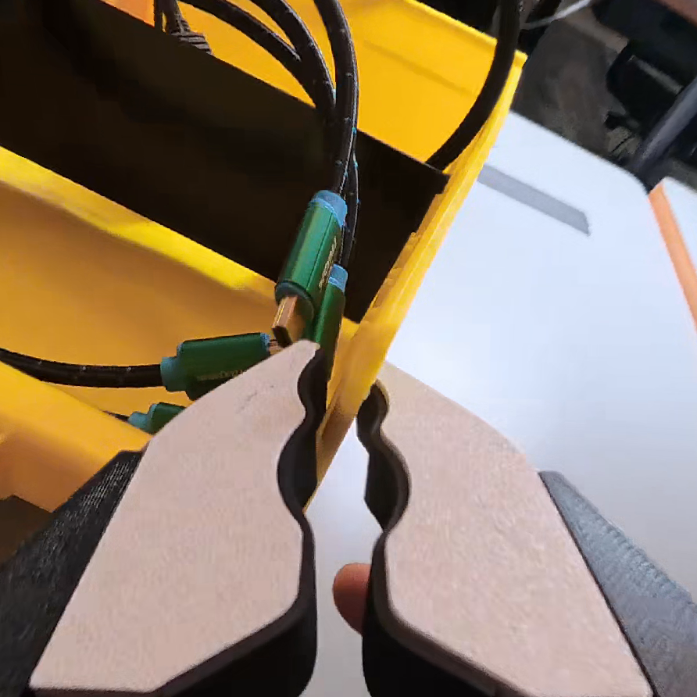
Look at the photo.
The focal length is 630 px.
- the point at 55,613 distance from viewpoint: 0.069 m.
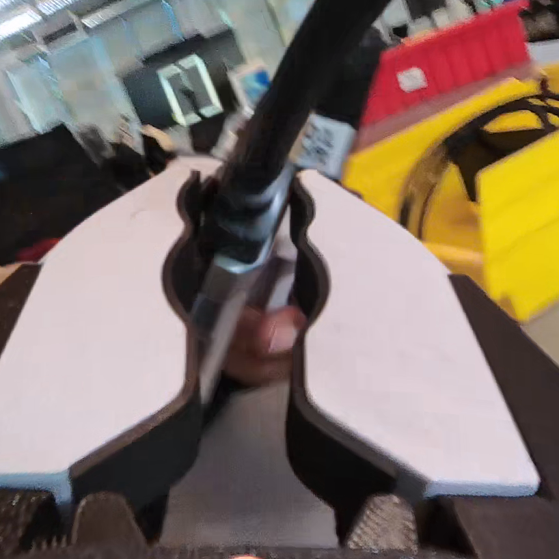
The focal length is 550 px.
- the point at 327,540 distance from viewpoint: 0.263 m.
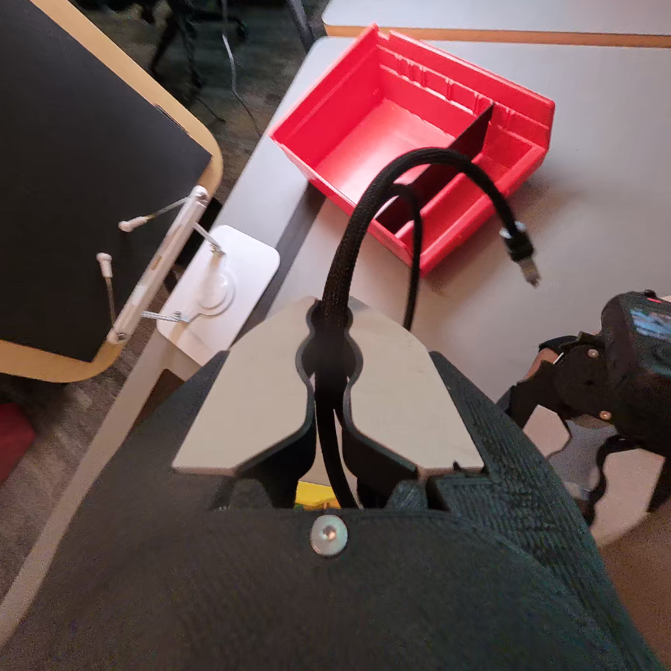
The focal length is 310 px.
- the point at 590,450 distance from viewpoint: 0.337 m.
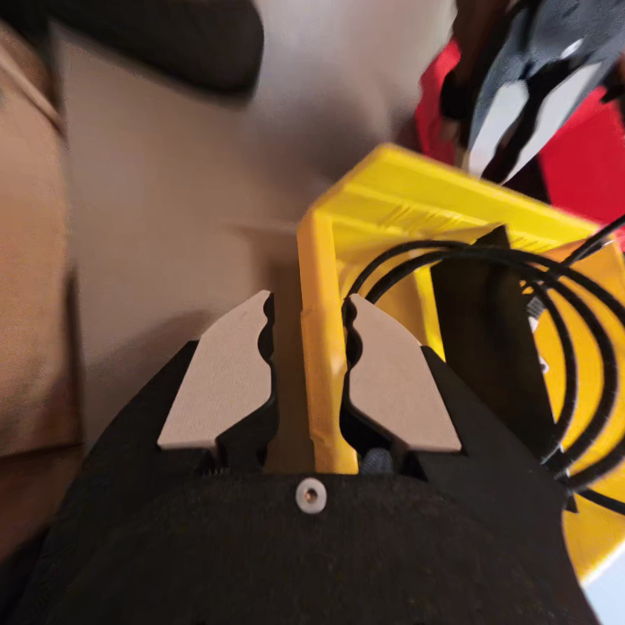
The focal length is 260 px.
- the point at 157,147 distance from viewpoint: 0.183 m.
